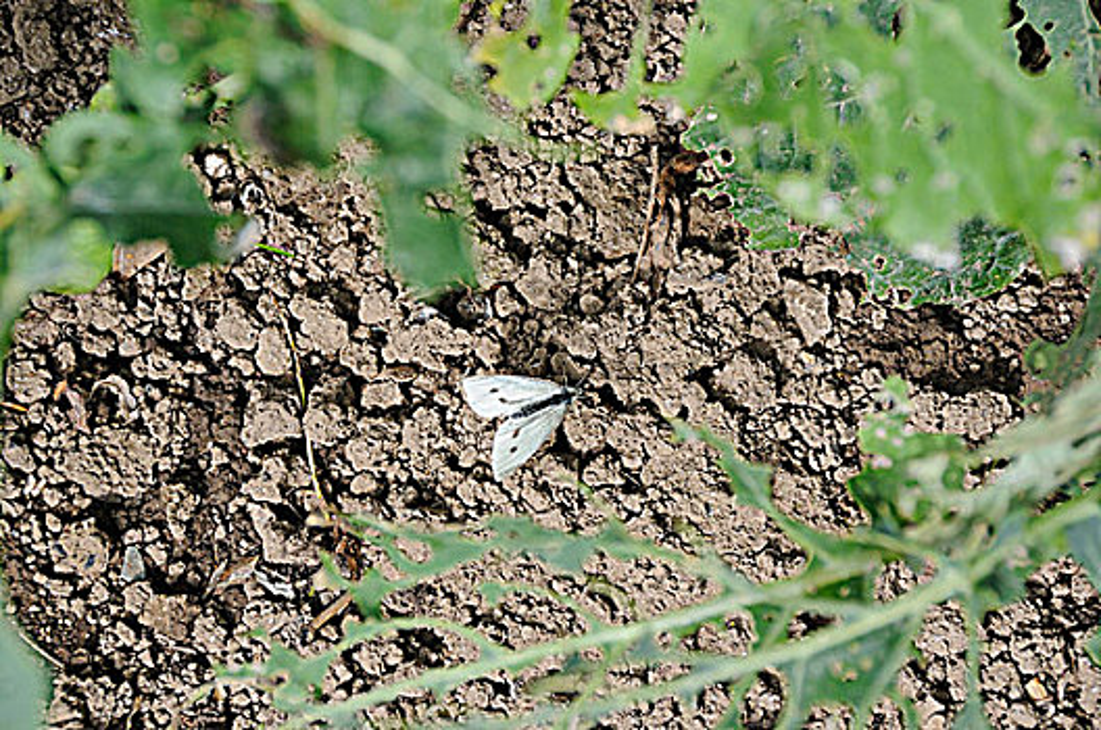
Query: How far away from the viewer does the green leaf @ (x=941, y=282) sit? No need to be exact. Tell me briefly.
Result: 65 centimetres from the camera.
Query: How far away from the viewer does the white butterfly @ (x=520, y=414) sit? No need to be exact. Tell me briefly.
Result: 67 centimetres from the camera.
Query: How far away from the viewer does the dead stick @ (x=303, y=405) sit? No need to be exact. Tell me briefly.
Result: 68 centimetres from the camera.
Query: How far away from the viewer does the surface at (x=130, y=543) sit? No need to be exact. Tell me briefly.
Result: 68 centimetres from the camera.
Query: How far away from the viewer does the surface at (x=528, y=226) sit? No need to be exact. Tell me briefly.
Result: 68 centimetres from the camera.
